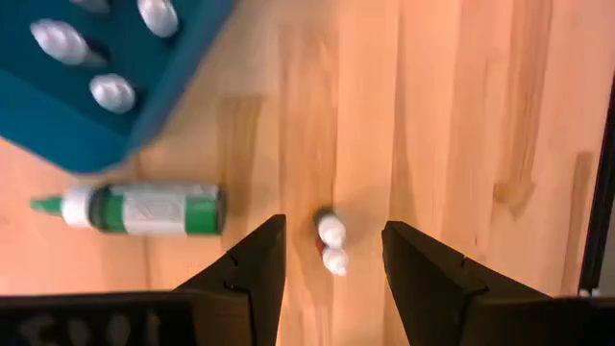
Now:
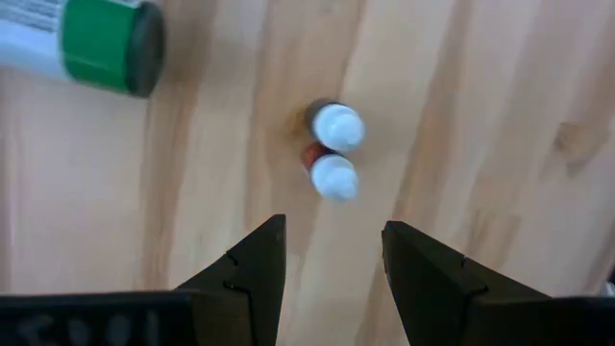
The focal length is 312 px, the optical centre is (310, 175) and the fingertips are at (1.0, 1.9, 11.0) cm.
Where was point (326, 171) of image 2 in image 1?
[328, 257]
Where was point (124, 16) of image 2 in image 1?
[211, 203]
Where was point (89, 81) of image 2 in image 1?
[196, 234]
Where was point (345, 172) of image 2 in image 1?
[339, 257]
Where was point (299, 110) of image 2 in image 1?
[309, 216]
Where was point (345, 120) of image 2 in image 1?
[333, 228]
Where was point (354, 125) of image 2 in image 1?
[339, 230]
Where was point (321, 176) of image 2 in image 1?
[326, 260]
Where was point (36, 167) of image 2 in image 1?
[166, 280]
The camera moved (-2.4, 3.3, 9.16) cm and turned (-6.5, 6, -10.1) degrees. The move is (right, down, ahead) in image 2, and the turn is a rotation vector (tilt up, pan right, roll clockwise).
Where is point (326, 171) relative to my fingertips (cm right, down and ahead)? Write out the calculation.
In image 1: (328, 257)
Lens distortion: small
Without the rotation = (328, 257) rotated by (6.5, -6, 10.1) degrees = (284, 219)
Disparity in y = 219 − 171 = 48 px
Pixels from centre = 219 − 175 = 44 px
Depth = (focal length × move down − pixels from centre × move ahead) ÷ disparity = (312 × 3.3 − 44 × 9.16) ÷ 48 = (1029.6 − 403.04) ÷ 48 = 626.56 ÷ 48 = 13.1 cm
Right of the camera = (x − centre x) × depth ÷ focal length = (326 − 310) × 13.1 ÷ 312 = 0.7 cm
Down from the camera = (y − centre y) × depth ÷ focal length = (171 − 175) × 13.1 ÷ 312 = -0.2 cm
Offset = (right, down, depth) − fingertips = (0.7, -0.2, 13.1) − (1.0, 1.9, 11.0) = (-0.3, -2.1, 2.1) cm
Between the fingers? no
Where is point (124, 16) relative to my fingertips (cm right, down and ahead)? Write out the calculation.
In image 1: (211, 203)
Lens distortion: small
Without the rotation = (211, 203) rotated by (6.5, -6, 10.1) degrees = (173, 147)
Disparity in y = 147 − 16 = 131 px
Pixels from centre = 147 − 175 = -28 px
Depth = (focal length × move down − pixels from centre × move ahead) ÷ disparity = (312 × 3.3 − (-28) × 9.16) ÷ 131 = (1029.6 − (-256.48)) ÷ 131 = 1286.08 ÷ 131 = 9.8 cm
Right of the camera = (x − centre x) × depth ÷ focal length = (124 − 310) × 9.8 ÷ 312 = -5.8 cm
Down from the camera = (y − centre y) × depth ÷ focal length = (16 − 175) × 9.8 ÷ 312 = -5.0 cm
Offset = (right, down, depth) − fingertips = (-5.8, -5.0, 9.8) − (1.0, 1.9, 11.0) = (-6.8, -6.9, -1.2) cm
Between the fingers? no
